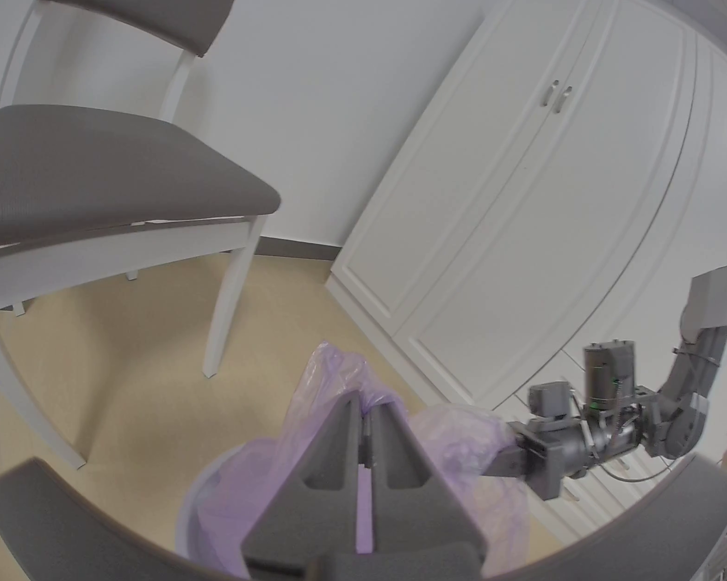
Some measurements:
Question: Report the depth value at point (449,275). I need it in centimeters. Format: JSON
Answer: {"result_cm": 71.8}

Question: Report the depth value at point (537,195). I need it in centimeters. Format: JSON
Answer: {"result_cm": 54.3}

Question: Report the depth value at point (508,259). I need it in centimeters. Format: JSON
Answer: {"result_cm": 60.8}

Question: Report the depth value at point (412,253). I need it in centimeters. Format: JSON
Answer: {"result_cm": 79.2}

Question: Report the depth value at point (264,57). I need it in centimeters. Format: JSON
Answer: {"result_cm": 46.6}

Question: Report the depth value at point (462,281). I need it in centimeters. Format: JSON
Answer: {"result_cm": 69.5}

